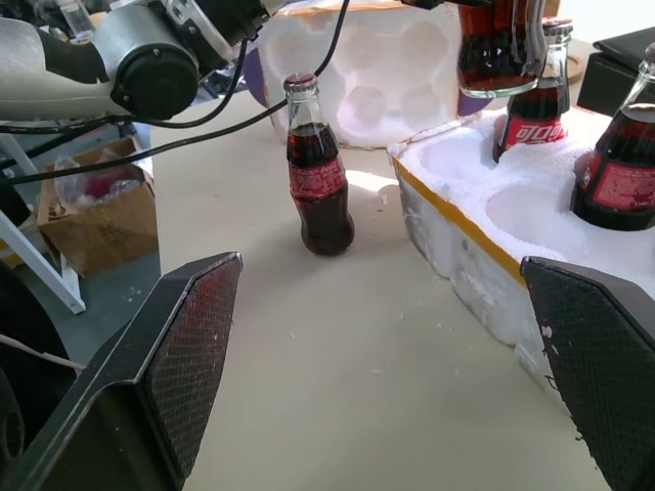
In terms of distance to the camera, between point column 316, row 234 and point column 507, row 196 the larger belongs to point column 316, row 234.
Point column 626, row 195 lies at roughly 27.5cm from the camera.
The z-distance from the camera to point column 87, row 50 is 28.3cm.
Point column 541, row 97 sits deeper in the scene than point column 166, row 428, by 25.7cm.
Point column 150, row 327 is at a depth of 6.3cm.
